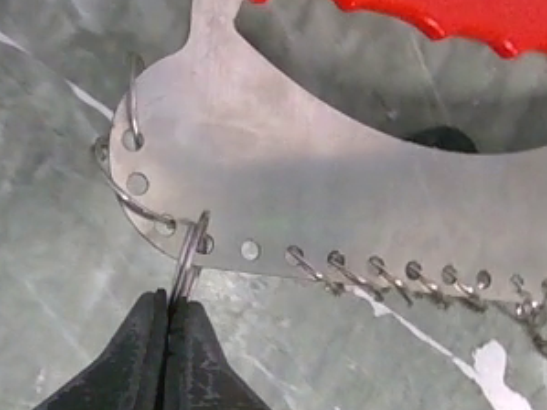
Between the surface at x=282, y=10 and the surface at x=529, y=10, the distance is 6.0cm.
Along the camera's viewing axis, the surface at x=529, y=10 is 19.7cm out.
The distance between the lens and the surface at x=264, y=348 is 22.0cm.
